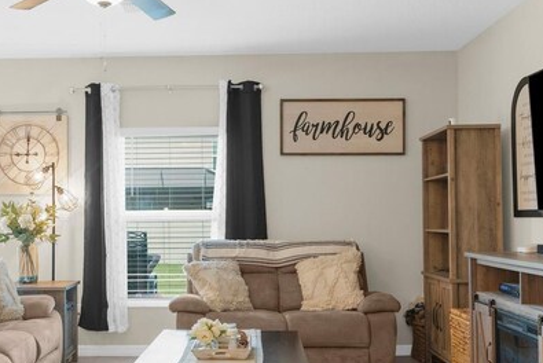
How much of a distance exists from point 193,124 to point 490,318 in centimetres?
303

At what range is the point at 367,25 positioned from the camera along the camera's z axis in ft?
16.0

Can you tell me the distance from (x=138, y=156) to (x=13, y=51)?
1.43 meters

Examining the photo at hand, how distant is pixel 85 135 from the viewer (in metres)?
5.46

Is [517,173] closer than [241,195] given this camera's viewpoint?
Yes

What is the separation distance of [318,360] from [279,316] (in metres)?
0.42

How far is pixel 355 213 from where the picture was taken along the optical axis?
18.4ft

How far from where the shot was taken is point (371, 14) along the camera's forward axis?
4.63 metres

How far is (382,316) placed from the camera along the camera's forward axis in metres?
4.60

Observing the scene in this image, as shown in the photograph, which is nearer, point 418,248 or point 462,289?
point 462,289

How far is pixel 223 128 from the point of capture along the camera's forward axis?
551 centimetres

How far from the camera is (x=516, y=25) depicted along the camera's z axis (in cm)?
457

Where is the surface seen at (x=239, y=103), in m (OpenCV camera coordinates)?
(-0.29, -0.69, 5.53)

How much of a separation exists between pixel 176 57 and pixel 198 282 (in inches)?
83.7

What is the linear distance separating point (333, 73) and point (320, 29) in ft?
2.49

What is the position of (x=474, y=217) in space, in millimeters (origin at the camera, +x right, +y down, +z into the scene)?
(1469, 270, 4626)

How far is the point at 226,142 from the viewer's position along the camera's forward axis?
549cm

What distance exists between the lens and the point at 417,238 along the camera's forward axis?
18.4 ft

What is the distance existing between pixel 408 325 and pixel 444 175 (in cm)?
149

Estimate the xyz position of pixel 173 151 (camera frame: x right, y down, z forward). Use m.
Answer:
(-0.90, -0.27, 5.60)
